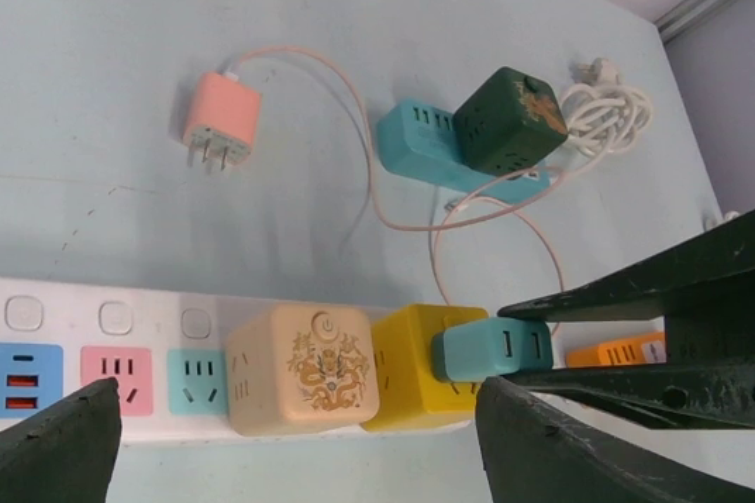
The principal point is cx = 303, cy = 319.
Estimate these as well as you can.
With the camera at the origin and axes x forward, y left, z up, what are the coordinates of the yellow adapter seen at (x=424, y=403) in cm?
(30.5, -6.1, -4.2)
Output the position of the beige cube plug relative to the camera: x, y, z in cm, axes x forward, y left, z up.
(27.6, 0.1, -1.4)
